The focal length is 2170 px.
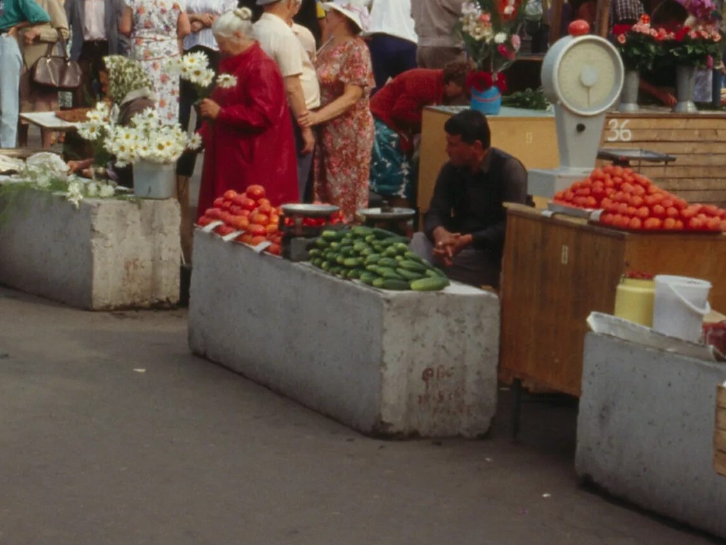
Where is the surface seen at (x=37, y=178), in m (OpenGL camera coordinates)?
(-2.01, 0.58, -13.36)

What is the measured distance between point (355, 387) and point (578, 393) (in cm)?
106

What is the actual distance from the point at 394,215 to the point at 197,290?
1.22m

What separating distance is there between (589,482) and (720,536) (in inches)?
35.6

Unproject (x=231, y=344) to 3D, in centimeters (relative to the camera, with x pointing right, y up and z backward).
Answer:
(-67, -36, -1102)

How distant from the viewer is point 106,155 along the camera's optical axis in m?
13.1

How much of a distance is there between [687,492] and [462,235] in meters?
2.53

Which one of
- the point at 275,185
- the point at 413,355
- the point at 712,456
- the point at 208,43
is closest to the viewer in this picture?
the point at 712,456

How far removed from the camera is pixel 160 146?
12615mm

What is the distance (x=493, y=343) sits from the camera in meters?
9.66

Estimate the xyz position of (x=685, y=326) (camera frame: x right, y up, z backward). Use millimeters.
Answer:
(1249, -208, -8412)

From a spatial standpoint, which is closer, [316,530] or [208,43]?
[316,530]

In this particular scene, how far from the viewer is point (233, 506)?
8.42m

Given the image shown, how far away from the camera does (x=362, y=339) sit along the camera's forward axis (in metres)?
9.63

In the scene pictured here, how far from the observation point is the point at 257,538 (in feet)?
26.2

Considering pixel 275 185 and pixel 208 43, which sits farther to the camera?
pixel 208 43

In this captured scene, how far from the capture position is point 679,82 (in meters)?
16.3

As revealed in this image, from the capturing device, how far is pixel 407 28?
17836 millimetres

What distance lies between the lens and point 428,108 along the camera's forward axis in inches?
608

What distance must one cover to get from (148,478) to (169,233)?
13.6 ft

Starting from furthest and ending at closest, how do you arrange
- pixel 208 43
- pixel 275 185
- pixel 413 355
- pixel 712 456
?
pixel 208 43 > pixel 275 185 > pixel 413 355 > pixel 712 456

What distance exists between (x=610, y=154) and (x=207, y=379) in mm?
2329
